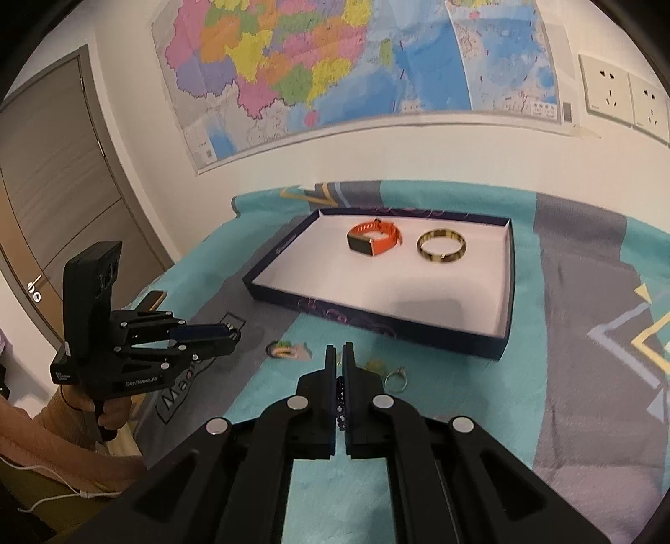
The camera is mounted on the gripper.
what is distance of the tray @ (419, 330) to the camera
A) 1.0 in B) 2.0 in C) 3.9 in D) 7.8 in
D
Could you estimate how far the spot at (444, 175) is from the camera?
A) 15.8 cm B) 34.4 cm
B
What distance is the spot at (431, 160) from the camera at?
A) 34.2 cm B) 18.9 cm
A
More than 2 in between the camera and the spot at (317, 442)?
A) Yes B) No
A
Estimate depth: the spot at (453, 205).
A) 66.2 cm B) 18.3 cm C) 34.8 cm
C
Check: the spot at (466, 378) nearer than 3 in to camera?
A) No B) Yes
A
